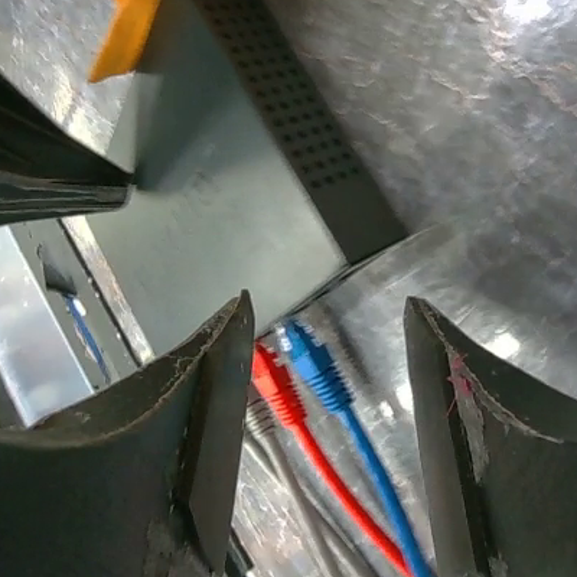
**Tell me which way, left or right, the TCP should go for the red plug @ (273,380).**
With respect to the fingers, the red plug @ (273,380) is located on the left.

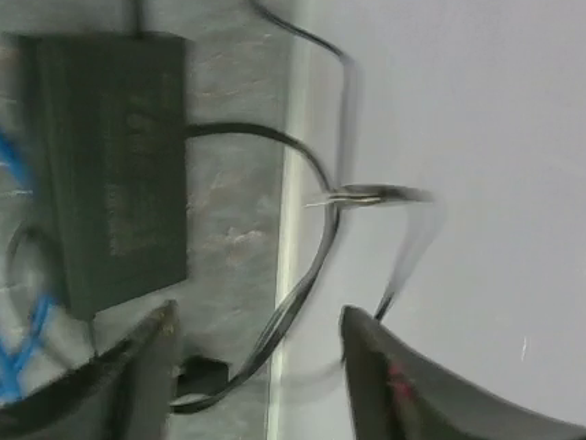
**Tell me which way, left or right, the TCP should go for the black power brick @ (102,99).**
With respect to the fingers, the black power brick @ (102,99) is located on the left.

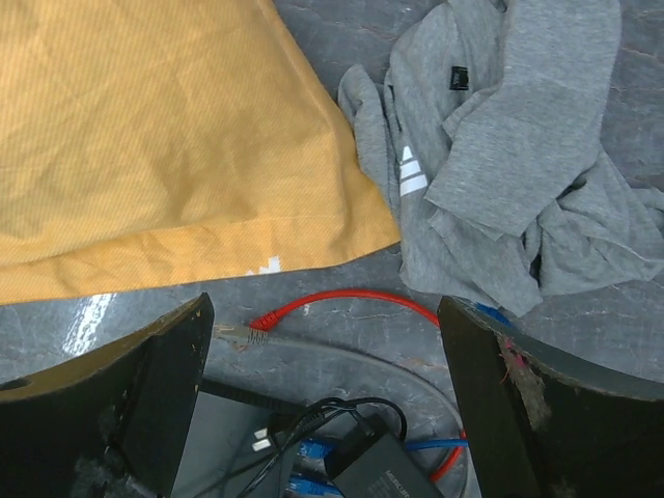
**Tell me which way, left or right, the TCP should go for the small black power brick @ (369,466).**
With respect to the fingers, the small black power brick @ (369,466) is located on the right.

